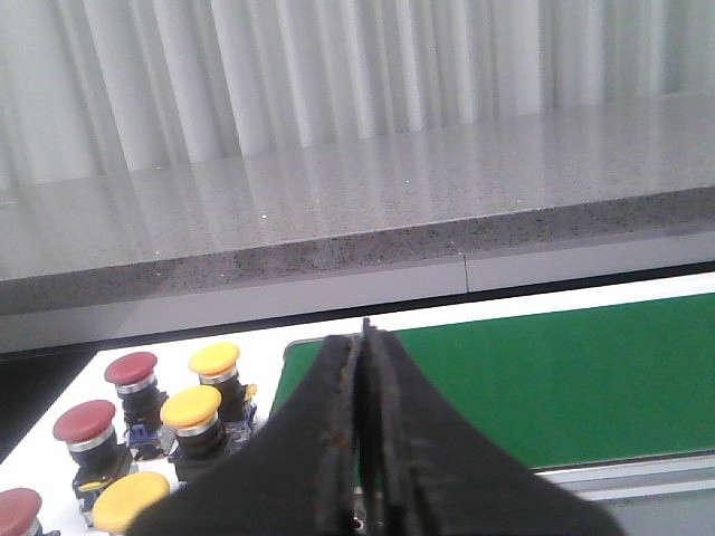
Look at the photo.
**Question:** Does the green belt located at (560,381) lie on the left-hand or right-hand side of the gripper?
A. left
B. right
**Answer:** B

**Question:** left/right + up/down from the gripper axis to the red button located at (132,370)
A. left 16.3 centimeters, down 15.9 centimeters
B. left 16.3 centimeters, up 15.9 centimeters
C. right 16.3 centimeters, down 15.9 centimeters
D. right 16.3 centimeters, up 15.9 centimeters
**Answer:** A

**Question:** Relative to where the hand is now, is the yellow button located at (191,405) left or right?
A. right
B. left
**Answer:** B

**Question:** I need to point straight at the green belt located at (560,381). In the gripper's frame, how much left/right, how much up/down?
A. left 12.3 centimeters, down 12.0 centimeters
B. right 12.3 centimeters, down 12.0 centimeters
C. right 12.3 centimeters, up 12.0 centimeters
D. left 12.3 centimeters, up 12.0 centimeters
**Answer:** B

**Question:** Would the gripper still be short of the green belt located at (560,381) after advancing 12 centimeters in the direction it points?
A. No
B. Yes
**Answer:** B

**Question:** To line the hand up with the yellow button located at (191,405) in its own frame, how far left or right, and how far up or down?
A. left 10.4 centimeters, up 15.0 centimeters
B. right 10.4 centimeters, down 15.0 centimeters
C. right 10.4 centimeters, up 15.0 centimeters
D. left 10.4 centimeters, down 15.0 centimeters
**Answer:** D

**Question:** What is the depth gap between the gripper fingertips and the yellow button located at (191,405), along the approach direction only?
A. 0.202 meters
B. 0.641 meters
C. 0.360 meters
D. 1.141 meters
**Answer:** A

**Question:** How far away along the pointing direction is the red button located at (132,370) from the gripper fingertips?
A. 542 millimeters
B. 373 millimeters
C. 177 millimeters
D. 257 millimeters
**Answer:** D

